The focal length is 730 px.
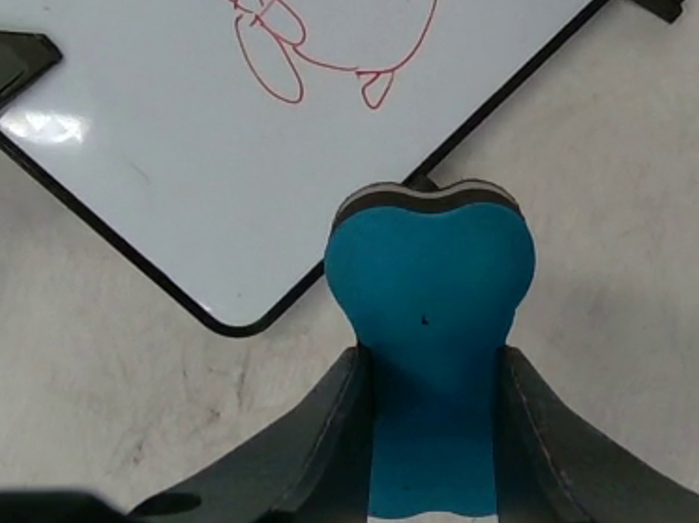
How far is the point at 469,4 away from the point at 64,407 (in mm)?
305

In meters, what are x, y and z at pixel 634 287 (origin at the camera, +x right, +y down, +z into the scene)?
(0.129, 0.012, 0.318)

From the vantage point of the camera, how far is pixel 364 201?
0.137 meters

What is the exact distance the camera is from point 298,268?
350 mm

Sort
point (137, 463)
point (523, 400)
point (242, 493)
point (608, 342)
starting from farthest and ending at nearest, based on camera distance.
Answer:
point (137, 463), point (608, 342), point (523, 400), point (242, 493)

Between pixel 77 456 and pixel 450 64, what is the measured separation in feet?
0.938

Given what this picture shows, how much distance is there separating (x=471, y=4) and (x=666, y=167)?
11.8 centimetres

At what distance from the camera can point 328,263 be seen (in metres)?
0.135

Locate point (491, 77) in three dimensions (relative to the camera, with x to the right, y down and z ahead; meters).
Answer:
(0.067, -0.086, 0.340)

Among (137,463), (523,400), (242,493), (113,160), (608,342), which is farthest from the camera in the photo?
(137,463)

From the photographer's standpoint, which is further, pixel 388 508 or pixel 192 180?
pixel 192 180

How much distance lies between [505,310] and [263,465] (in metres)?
0.065

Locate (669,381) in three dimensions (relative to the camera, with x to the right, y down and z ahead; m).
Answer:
(0.138, 0.052, 0.301)

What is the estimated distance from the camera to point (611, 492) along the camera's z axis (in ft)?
0.244

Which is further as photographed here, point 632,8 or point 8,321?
point 8,321

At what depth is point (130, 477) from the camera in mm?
396

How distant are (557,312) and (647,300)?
0.133 ft

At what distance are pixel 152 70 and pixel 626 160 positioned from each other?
0.719 feet

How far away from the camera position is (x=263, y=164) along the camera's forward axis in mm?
341

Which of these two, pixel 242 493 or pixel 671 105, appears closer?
pixel 242 493

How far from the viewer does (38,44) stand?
1.035ft

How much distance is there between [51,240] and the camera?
463 millimetres

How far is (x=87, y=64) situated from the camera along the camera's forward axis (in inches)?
12.96
